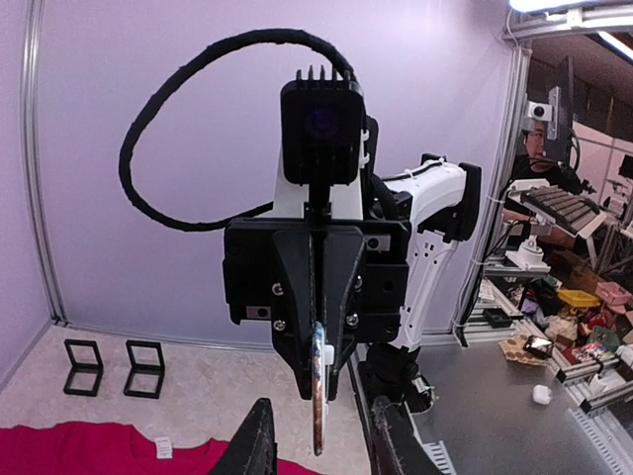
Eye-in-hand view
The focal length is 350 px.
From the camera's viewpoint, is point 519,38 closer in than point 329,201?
nope
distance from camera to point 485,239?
around 73.1cm
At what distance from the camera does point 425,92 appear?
around 61.5cm
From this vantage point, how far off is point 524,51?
around 56.9cm
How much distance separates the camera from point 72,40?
around 50.0cm
